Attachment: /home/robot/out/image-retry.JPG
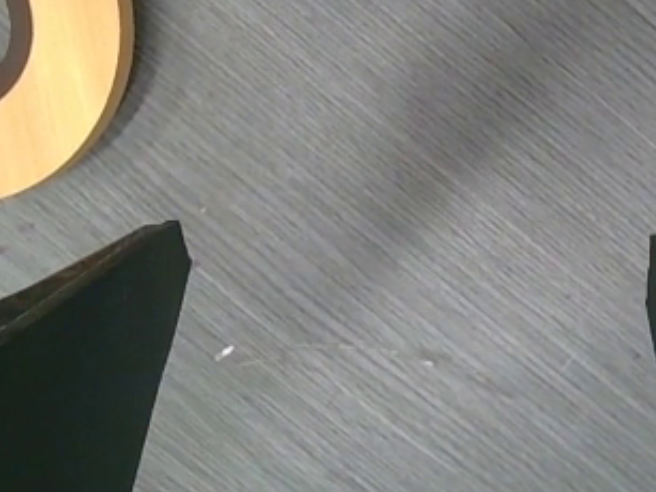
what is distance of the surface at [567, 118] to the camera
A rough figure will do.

28 cm.

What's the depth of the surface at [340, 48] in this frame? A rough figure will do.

29 cm.

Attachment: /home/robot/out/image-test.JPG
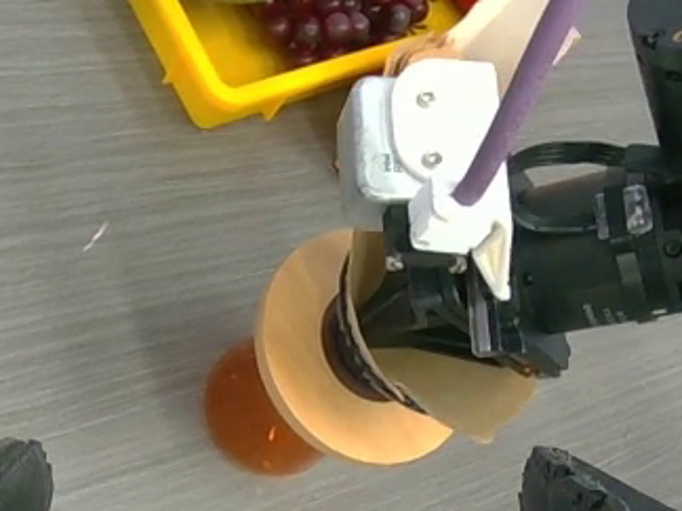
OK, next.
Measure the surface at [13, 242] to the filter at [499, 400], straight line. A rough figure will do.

30 cm.

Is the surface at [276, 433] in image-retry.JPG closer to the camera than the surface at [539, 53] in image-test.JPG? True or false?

False.

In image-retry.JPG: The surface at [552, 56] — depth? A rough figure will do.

27 cm.

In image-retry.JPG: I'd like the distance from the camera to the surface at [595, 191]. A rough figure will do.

28 cm.

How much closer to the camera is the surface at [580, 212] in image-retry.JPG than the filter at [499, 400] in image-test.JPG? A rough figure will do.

8 cm.

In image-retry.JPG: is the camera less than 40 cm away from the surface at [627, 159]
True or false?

True.

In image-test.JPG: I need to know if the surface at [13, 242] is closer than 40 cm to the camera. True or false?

False.

